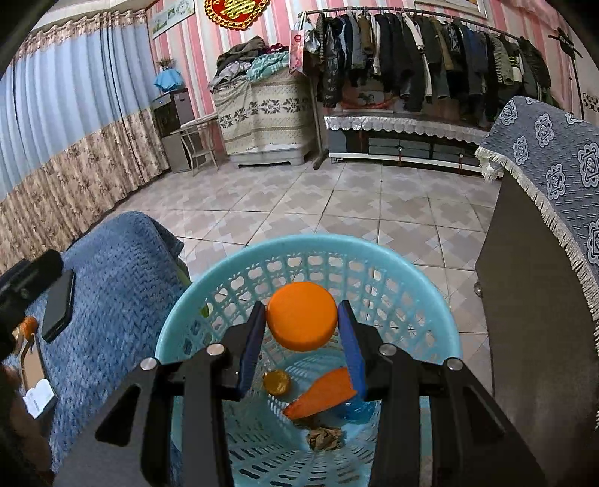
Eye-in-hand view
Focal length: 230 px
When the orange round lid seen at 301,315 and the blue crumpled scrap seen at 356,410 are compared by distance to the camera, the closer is the orange round lid.
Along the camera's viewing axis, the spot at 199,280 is 21.7 centimetres out.
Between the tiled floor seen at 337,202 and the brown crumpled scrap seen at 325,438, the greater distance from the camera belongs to the tiled floor.
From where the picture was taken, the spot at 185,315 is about 19.4 centimetres away.
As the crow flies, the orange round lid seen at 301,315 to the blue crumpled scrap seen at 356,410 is 25.1 centimetres.
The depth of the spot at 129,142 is 196.4 centimetres.
